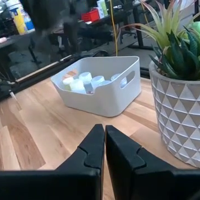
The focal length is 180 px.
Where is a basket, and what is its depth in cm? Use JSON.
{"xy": [99, 97], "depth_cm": 35.6}
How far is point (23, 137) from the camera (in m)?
0.418
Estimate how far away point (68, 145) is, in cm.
34.5
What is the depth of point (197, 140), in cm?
20.3
